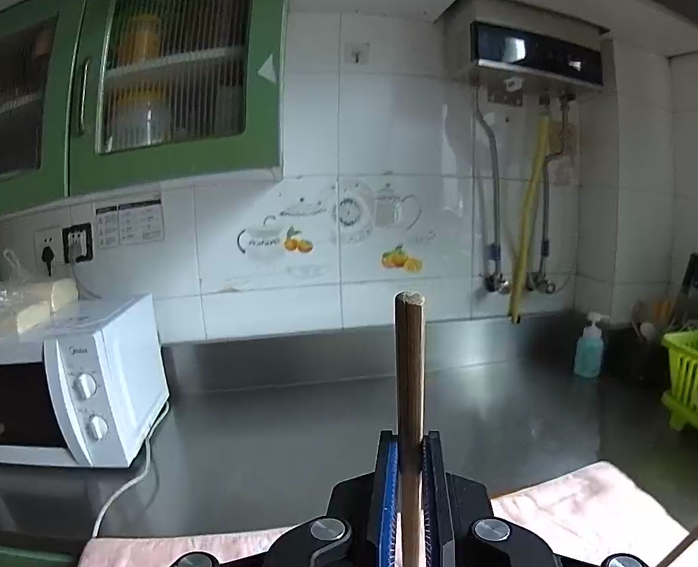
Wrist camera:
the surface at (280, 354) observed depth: 1.003 m
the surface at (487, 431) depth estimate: 0.736 m
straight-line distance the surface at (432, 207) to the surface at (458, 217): 0.071 m
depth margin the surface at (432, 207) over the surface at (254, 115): 0.394 m
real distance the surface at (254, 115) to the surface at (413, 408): 0.612 m
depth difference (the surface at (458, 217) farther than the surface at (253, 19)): 0.439 m
